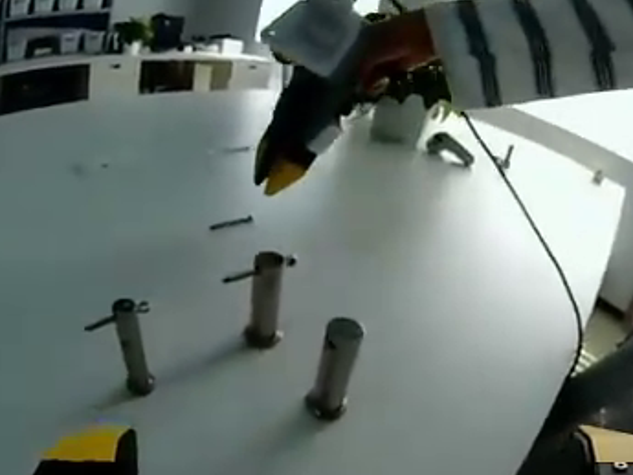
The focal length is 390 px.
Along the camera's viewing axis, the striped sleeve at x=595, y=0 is 8 inches out.
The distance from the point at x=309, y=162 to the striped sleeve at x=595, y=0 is 12 inches.
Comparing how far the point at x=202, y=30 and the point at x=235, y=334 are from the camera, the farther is the point at x=202, y=30.
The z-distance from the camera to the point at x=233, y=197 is 18 inches.
